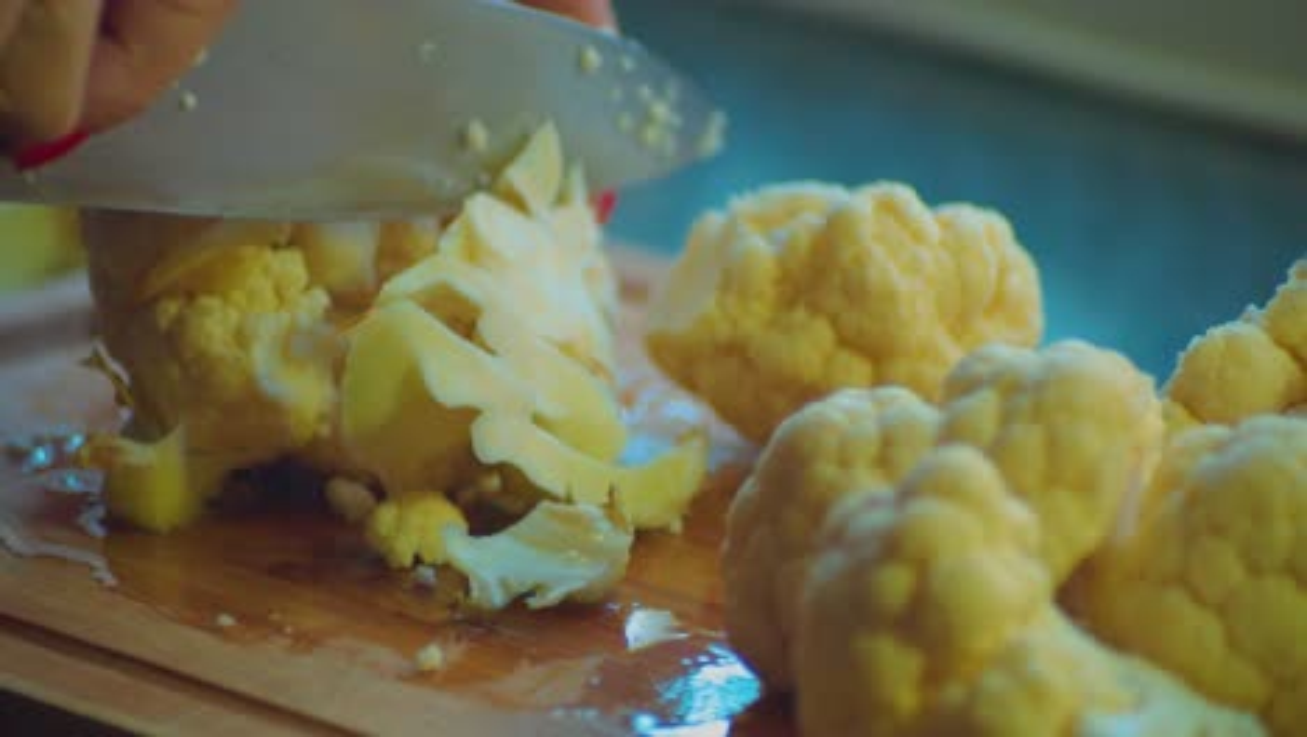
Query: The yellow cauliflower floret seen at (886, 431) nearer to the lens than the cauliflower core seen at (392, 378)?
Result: Yes.
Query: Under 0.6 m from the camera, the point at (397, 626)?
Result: Yes.
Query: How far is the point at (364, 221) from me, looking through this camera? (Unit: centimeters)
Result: 47.7 cm.
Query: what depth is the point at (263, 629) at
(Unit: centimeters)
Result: 42.4 cm, roughly.
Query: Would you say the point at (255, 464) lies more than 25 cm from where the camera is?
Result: Yes.
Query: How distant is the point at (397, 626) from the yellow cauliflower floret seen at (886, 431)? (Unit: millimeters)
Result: Roughly 97 mm.
